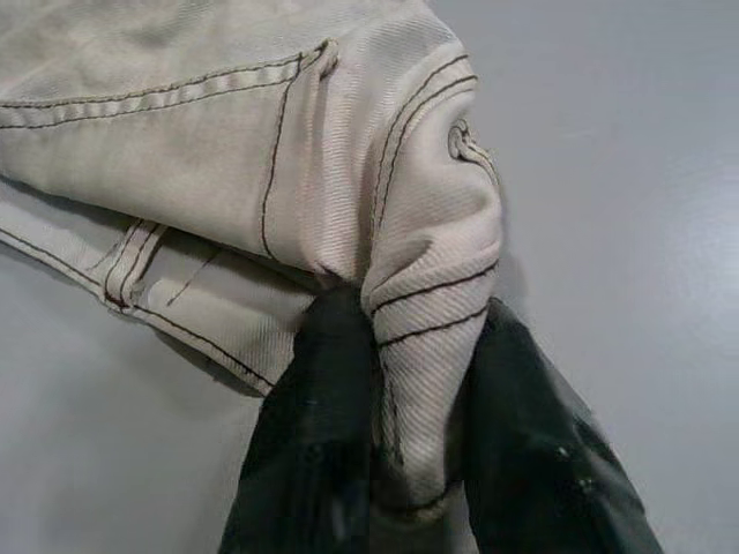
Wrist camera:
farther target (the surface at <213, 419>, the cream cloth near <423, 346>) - The surface at <213, 419>
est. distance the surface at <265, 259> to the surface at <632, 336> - 8.3 cm
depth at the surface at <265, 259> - 11.3 cm
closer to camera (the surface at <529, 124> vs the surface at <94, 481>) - The surface at <94, 481>
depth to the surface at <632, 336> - 9.7 cm
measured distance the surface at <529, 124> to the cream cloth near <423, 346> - 9.2 cm
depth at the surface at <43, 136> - 13.4 cm
